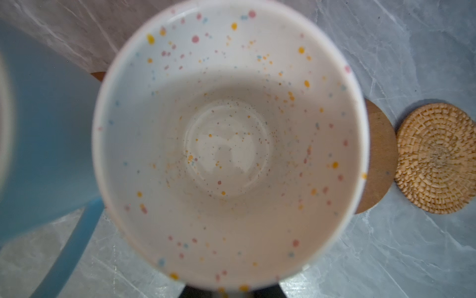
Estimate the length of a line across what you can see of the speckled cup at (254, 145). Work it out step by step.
Real span ≈ 8.8 cm
Opposite edges: (93, 145), (368, 145)
Apparent span = 368 − 93 = 275 px
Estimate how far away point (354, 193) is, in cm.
5.5
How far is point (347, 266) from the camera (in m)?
0.17
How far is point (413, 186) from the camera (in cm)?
16.9
